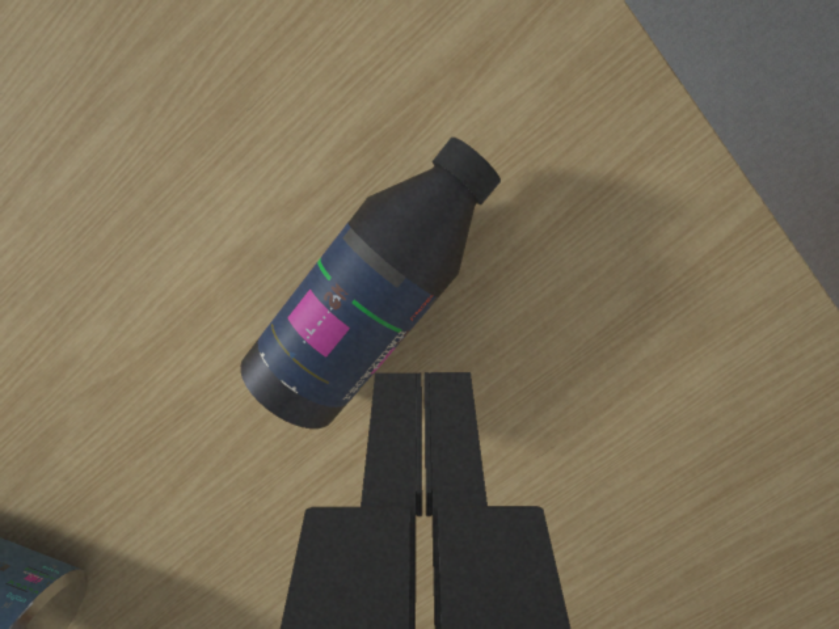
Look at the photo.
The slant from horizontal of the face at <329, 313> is 11 degrees.
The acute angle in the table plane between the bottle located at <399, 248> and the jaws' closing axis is 50 degrees.
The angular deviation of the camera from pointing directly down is 11 degrees.
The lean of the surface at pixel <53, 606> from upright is 0 degrees.
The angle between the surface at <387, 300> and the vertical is 69 degrees.
